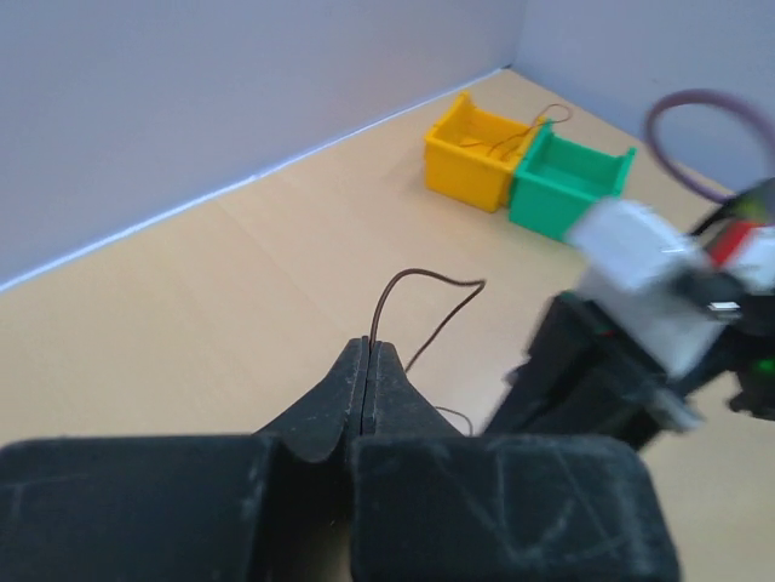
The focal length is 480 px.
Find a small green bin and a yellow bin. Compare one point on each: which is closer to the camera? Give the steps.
Small green bin: at (590, 176), depth ≈ 67.1 cm
Yellow bin: at (461, 160), depth ≈ 57.6 cm
Comparison: 57.6 < 67.1
Closer to the camera: yellow bin
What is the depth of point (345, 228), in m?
0.583
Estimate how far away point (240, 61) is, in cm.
52.1
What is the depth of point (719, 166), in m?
0.704
